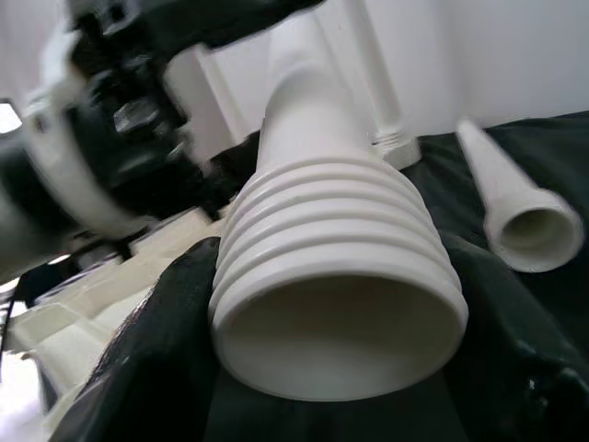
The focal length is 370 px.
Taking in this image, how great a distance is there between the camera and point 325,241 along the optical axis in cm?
5.6

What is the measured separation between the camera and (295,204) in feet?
0.21

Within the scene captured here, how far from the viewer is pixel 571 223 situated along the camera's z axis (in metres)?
0.23

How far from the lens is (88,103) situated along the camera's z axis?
0.386 feet

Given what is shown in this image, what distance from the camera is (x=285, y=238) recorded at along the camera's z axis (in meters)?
0.06

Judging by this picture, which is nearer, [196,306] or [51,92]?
[196,306]

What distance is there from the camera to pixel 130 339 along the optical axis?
58 millimetres

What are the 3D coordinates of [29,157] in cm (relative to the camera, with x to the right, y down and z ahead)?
(-8.7, -1.9, 12.1)

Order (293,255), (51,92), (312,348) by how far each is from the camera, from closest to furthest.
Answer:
(293,255), (312,348), (51,92)

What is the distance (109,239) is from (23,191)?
3.2 centimetres

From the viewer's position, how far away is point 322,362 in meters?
0.08

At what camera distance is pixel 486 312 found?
6.1 centimetres

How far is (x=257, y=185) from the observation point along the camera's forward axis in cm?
7.1

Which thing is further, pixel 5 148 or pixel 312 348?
pixel 5 148

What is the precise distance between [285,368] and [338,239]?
33 millimetres

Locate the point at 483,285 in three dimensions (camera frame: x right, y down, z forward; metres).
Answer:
(0.032, 0.012, 0.064)

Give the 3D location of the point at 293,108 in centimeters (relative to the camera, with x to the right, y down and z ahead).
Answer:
(-0.1, -3.2, 11.0)

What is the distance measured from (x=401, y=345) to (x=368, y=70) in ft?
1.80

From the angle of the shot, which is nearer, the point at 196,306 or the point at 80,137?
the point at 196,306

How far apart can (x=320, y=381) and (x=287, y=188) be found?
3.9 cm

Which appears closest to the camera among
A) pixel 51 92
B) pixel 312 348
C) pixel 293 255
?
pixel 293 255
